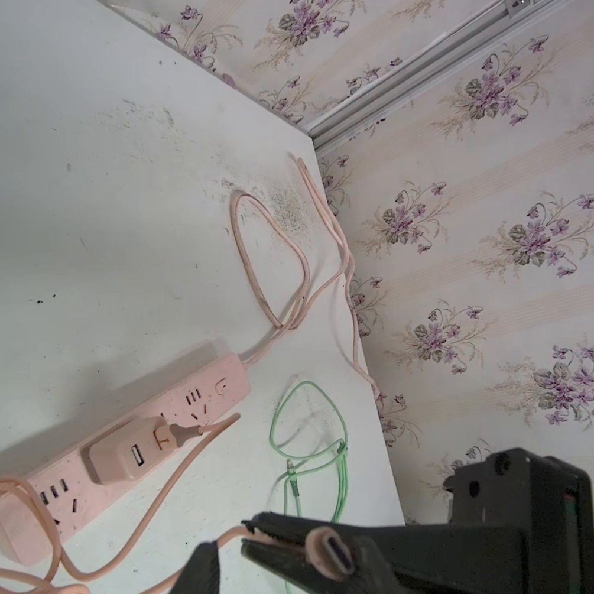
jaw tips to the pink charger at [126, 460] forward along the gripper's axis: 12.0 centimeters.
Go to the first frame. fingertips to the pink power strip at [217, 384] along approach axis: 25.0 centimeters.
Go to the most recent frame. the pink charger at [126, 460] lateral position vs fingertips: Left 9.7 centimeters.
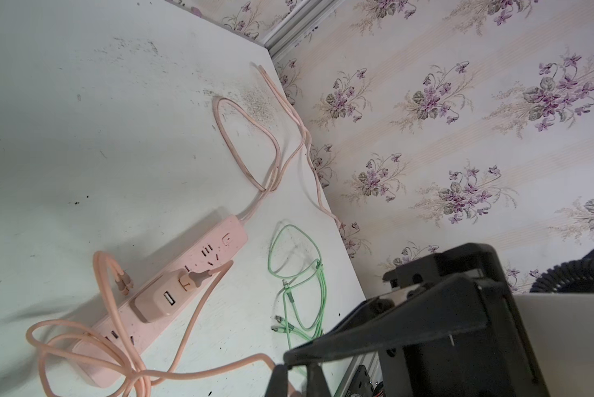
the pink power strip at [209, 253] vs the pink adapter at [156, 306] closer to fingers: The pink adapter.
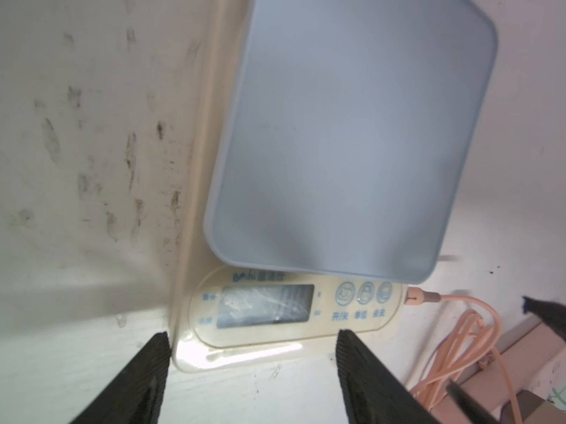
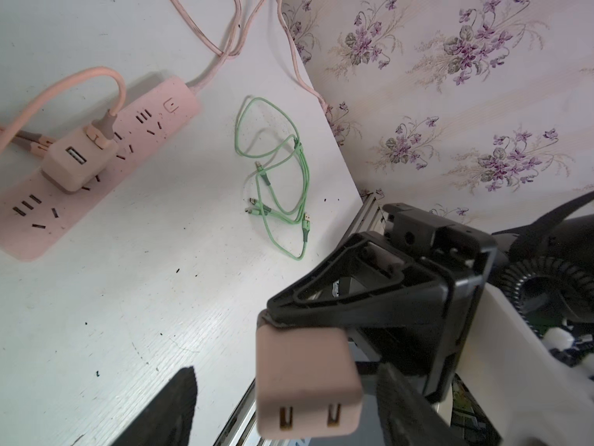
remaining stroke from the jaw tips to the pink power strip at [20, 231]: 10.6 centimeters.
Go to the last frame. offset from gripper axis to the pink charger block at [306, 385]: Right 0.7 centimeters, down 0.8 centimeters.
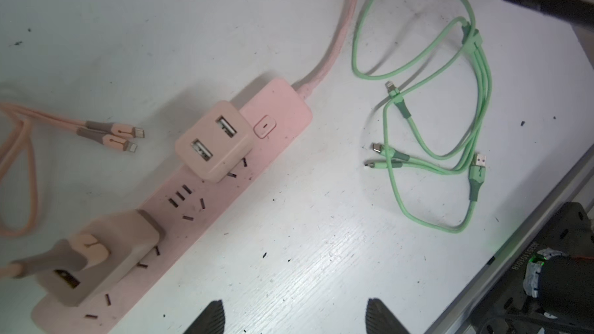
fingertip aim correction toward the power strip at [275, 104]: Left 1.8 centimeters, up 6.3 centimeters.
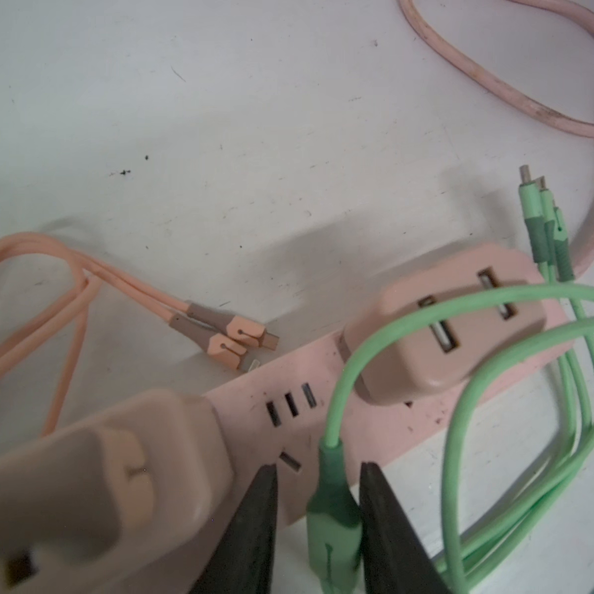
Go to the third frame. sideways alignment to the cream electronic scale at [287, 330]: Right 1.5 centimeters.
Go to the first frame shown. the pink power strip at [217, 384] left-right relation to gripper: Left.
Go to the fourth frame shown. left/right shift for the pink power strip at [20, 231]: Left 19.3 centimeters.
